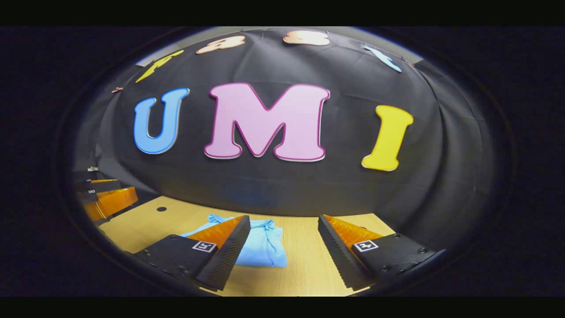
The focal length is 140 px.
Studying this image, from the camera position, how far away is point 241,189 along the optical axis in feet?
1.463

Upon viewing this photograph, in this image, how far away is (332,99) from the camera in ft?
0.993

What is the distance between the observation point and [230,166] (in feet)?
1.314

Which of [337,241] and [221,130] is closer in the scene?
[337,241]

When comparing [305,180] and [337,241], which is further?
[305,180]

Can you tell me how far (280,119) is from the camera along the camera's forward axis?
33.6 cm

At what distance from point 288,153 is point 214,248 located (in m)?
0.343

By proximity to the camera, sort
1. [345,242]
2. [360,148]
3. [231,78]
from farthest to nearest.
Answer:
[360,148] > [231,78] > [345,242]

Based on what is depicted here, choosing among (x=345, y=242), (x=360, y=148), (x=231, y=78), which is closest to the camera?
(x=345, y=242)

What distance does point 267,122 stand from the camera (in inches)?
13.37

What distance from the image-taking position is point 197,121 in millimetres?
325

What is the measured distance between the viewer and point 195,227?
0.340 m

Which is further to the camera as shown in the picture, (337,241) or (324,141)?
(324,141)

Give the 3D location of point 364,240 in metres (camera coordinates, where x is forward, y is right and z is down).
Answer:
(0.074, 0.065, 0.064)

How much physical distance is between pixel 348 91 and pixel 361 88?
0.057 meters

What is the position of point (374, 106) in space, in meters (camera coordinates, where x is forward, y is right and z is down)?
(0.298, 0.296, -0.234)

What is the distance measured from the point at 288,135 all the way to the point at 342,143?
168 mm

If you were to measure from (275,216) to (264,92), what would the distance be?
51.3 cm

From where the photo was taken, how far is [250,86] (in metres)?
0.286

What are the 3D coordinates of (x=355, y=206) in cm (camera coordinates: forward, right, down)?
(52.1, 33.0, 19.3)

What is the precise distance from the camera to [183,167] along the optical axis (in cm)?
40.2

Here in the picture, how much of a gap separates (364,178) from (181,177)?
0.727 meters

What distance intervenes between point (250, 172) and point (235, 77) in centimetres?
34.1
